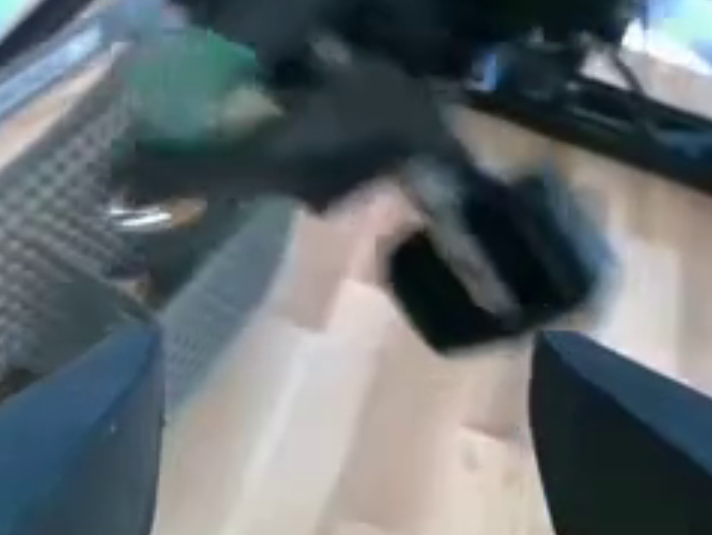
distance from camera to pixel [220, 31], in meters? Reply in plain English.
From the viewpoint of this photo, pixel [220, 31] is 0.231 m away.

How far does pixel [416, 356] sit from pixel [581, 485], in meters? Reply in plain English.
Measured in 3D, the distance from pixel [581, 485] to pixel [416, 356] is 0.494 m.

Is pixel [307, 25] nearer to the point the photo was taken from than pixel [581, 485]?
No

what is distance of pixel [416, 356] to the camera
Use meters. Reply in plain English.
The image puts pixel [416, 356] at a depth of 0.587 m.

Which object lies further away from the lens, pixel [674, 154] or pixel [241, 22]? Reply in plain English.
When pixel [674, 154] and pixel [241, 22] are compared by camera distance, the farther is pixel [674, 154].

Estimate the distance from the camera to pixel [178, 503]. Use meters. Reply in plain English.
The camera is separated from pixel [178, 503] by 0.488 m.

